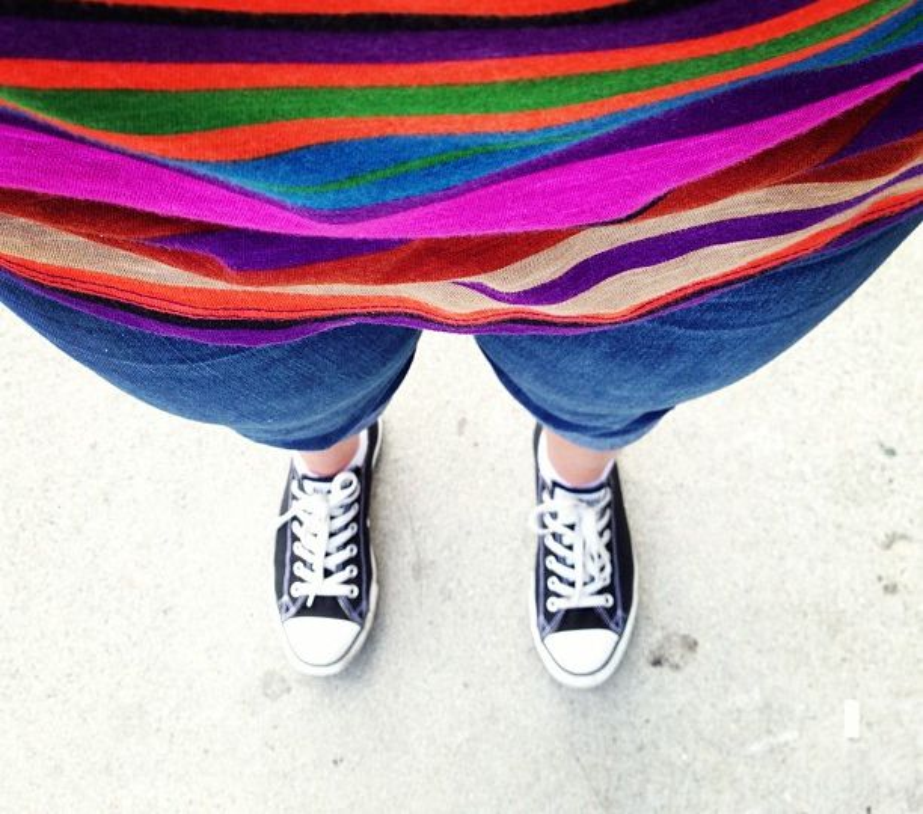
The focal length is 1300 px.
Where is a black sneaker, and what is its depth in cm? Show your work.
Location: (582, 579)
Opposite edges: (540, 425), (585, 685)
Apparent span = √((585 - 540)² + (685 - 425)²) = 264 px
Physical span ≈ 25.7 cm
Depth = focal length · physical span / apparent span = 1300 · 25.7 / 264 = 126.6 cm
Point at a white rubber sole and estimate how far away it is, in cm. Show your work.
Location: (367, 624)
Opposite edges: (309, 673), (382, 422)
Apparent span = √((382 - 309)² + (673 - 422)²) = 261 px
Physical span ≈ 25.3 cm
Depth = focal length · physical span / apparent span = 1300 · 25.3 / 261 = 126.0 cm
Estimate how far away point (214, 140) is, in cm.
67.5
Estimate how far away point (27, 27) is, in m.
0.643
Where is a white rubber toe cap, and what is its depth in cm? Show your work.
Location: (320, 638)
Opposite edges: (285, 636), (355, 639)
Apparent span = √((355 - 285)² + (639 - 636)²) = 70 px
Physical span ≈ 6.7 cm
Depth = focal length · physical span / apparent span = 1300 · 6.7 / 70 = 124.4 cm
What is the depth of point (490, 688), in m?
1.259
